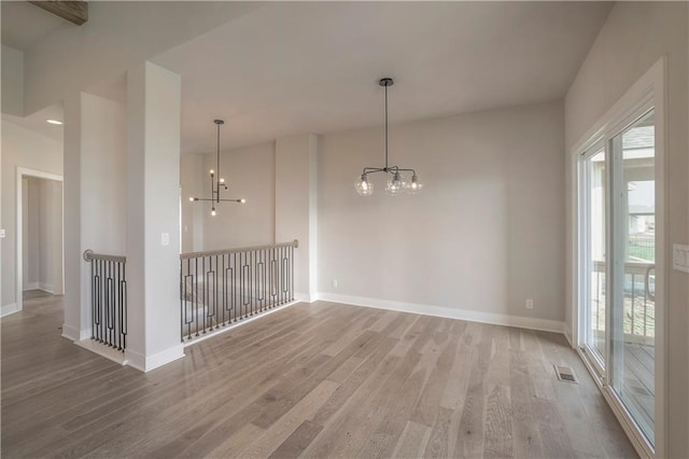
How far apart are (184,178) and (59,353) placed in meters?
4.73

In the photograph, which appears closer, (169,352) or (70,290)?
(169,352)

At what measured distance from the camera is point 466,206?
420 cm

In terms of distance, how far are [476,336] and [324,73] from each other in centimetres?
346

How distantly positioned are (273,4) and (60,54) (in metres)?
3.38

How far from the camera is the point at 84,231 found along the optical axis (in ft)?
11.5

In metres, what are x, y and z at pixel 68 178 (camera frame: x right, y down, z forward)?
(-3.31, -0.61, 3.58)

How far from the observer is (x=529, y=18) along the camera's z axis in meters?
2.26

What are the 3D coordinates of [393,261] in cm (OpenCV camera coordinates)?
(78, 50, 473)

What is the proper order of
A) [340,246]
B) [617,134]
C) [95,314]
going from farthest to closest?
[340,246] > [95,314] > [617,134]

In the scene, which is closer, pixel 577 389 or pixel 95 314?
pixel 577 389

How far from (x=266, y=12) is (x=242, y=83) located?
1257mm

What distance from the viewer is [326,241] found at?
5.32m

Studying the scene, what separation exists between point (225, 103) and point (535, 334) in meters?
4.88

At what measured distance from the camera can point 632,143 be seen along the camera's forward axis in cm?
209

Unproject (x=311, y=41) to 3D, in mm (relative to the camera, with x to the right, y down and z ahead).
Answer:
(-280, -1599, 2543)

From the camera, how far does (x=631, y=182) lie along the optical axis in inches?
84.2

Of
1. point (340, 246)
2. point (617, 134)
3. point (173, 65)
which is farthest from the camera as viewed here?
point (340, 246)

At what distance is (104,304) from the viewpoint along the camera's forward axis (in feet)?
11.5

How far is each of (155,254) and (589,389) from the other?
4.02 m

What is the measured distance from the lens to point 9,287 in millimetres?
4520

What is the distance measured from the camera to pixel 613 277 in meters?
2.33

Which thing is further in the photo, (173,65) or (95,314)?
(95,314)
